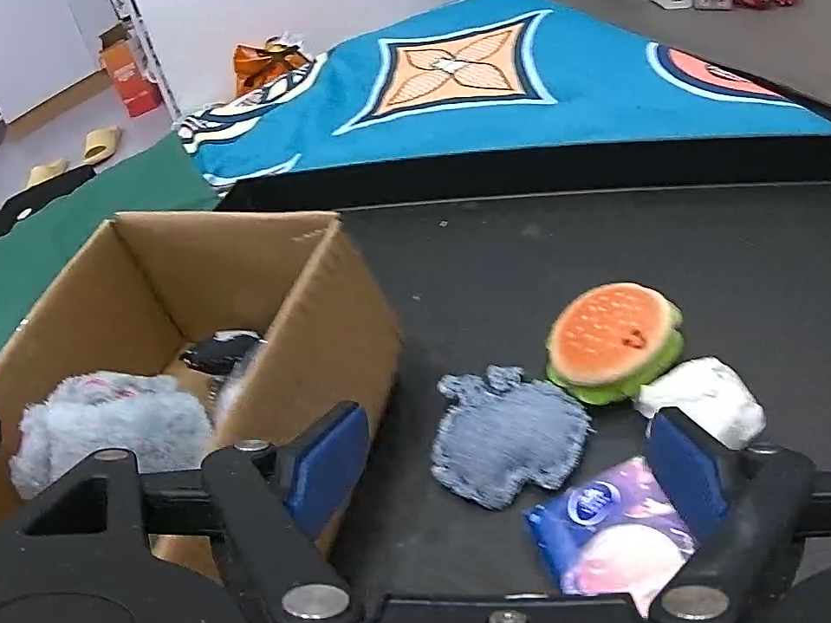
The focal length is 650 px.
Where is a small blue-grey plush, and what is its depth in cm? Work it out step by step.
Location: (506, 432)
Edge pixels: (437, 433), (583, 444)
Size in pixels = √((583 − 437)² + (444 − 433)²) = 146 px
Real size ≈ 6.3 cm
Distance from the camera = focal length × real size ÷ size in pixels = 650 × 6.3 ÷ 146 = 28.0 cm
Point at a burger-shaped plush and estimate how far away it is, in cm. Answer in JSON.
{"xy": [617, 339], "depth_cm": 27.4}
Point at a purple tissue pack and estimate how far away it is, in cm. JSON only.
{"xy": [612, 535], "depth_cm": 21.7}
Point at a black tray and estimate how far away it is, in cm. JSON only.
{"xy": [761, 237], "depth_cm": 34.0}
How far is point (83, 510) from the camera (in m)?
0.07
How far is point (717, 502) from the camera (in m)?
0.09
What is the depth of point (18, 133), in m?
2.18
